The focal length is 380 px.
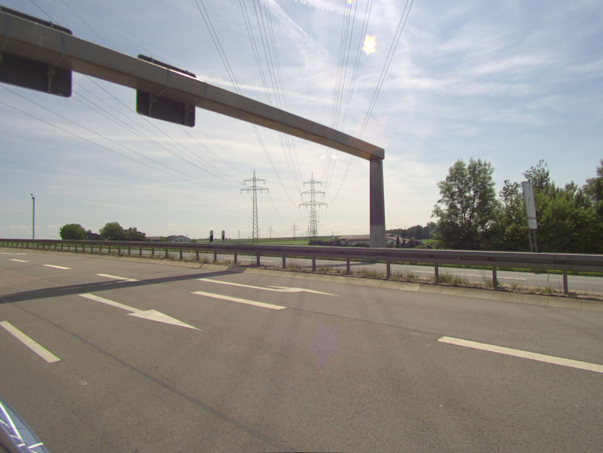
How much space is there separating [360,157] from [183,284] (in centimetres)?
1444

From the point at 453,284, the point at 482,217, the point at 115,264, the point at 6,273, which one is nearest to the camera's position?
the point at 453,284

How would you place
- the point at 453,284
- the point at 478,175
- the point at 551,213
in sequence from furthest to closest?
the point at 478,175 > the point at 551,213 > the point at 453,284

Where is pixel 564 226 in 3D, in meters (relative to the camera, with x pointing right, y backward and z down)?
(20.95, -29.81, -0.03)

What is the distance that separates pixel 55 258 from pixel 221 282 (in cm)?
1808

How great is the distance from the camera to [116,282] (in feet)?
35.6

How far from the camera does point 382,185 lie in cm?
2231

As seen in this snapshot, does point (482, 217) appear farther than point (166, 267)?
Yes

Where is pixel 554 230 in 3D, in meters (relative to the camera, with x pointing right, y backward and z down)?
(21.06, -31.15, 0.32)

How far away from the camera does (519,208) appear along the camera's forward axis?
1375 inches

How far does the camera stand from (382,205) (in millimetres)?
22169

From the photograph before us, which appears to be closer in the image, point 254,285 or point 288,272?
point 254,285

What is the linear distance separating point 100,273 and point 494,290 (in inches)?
500

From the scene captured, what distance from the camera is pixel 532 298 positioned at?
7123mm

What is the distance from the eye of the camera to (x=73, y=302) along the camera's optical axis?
8.10 metres

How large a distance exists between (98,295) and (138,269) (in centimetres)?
653

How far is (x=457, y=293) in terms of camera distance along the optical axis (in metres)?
7.99

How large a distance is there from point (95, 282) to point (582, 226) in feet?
113

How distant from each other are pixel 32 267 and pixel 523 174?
4293cm

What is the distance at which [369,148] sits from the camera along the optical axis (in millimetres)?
21205

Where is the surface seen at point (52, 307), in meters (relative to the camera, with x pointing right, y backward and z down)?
(-4.86, -7.38, 1.55)

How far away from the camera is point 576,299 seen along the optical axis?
674 centimetres

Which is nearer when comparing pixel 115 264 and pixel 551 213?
pixel 115 264
